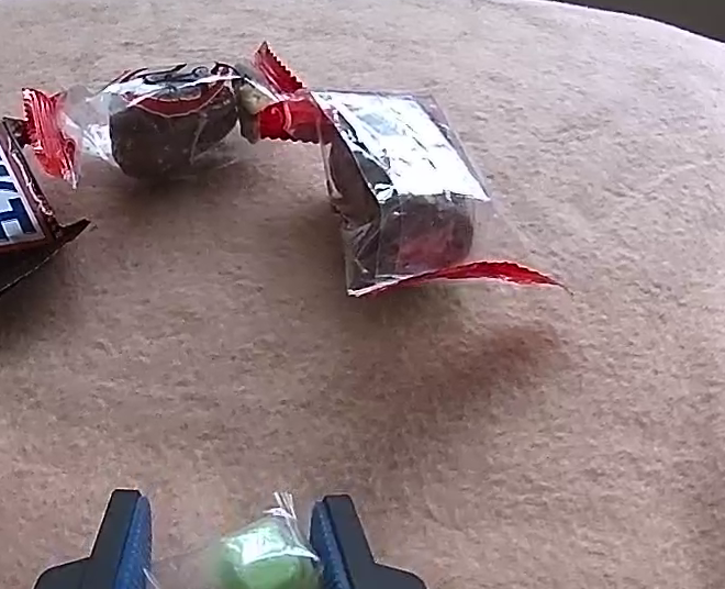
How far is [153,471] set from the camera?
13.3 centimetres

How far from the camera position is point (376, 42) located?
249 mm

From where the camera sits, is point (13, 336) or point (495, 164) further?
point (495, 164)

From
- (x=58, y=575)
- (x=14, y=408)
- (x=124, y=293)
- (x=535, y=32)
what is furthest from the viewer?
(x=535, y=32)

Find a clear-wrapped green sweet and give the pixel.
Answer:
(257, 582)

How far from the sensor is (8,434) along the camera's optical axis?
0.445 ft

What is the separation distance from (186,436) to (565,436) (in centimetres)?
8.2

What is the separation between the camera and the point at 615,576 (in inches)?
4.70

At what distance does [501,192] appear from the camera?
193 mm

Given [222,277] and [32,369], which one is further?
[222,277]

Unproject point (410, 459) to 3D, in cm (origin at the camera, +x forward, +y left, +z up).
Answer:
(13.7, -1.0, -3.4)

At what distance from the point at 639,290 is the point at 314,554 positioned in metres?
0.112

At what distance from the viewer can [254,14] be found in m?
0.265

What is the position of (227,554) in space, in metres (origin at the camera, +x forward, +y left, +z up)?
(0.115, 0.023, -0.047)

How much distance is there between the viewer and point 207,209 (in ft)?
0.611

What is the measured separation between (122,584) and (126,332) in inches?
3.28

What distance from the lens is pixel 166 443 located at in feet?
0.451

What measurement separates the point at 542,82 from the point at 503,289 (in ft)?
0.342
